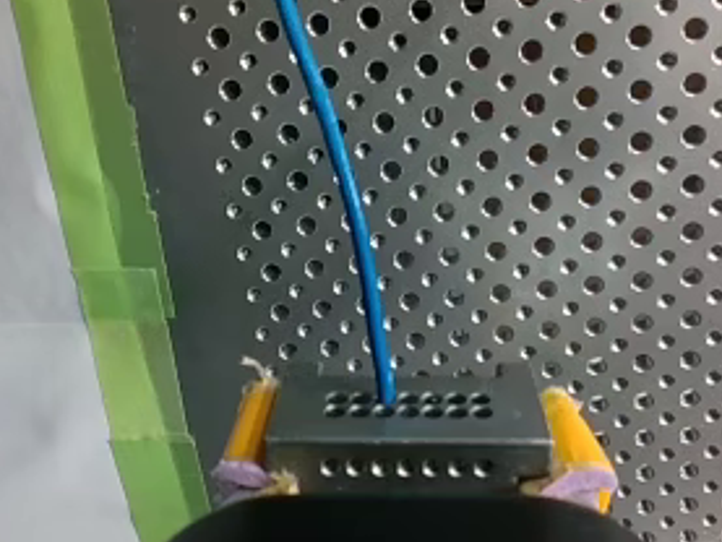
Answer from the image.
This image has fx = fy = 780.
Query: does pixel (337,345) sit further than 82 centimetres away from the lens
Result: No.
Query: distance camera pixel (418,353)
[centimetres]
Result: 35.7 centimetres or so.
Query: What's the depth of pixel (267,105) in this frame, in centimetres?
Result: Around 32.2 centimetres.
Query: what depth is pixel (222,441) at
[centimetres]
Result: That's 39.1 centimetres.
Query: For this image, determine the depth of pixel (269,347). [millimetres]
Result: Looks like 366 millimetres.
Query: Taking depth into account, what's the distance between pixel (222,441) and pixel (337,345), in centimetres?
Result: Straight line: 8.1 centimetres.
